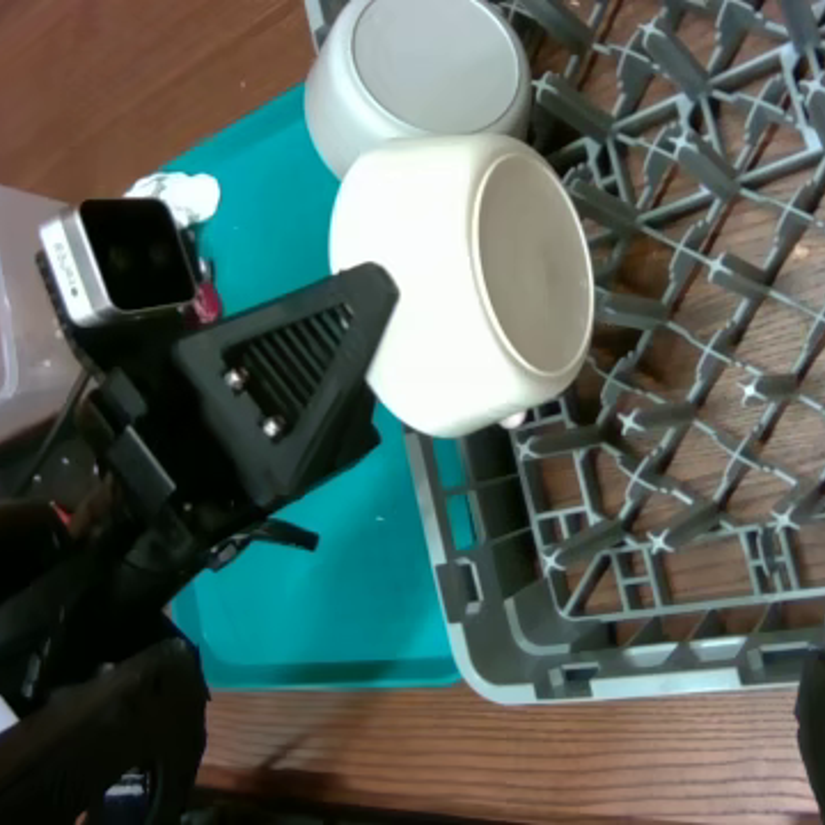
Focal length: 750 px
Tool tip up/down in camera frame to the small white cup at (452, 207): up
TCP lateral offset to the small white cup at (452, 207): left 1.6 centimeters
the small white cup at (452, 207) camera distance: 23.8 centimeters
